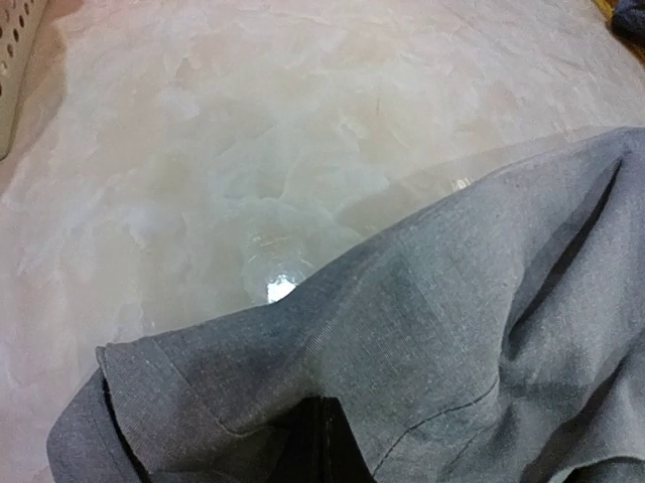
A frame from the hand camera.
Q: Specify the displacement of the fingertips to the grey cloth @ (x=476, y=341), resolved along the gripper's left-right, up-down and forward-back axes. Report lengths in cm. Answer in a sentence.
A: Head 5.1 cm to the right, 1.2 cm up and 1.6 cm forward.
